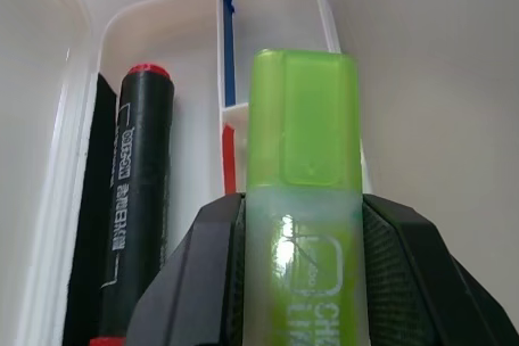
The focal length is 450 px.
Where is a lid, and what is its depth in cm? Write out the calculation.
Pixel: (303, 95)
Endpoints: (250, 118), (358, 122)
Span in the image = √((358 - 250)² + (122 - 118)²) = 108 px
Real span ≈ 2.4 cm
Distance = focal length · real span / span in the image = 450 · 2.4 / 108 = 10.0 cm
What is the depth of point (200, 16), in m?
0.180
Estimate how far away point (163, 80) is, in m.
0.160
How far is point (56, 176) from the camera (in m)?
0.140
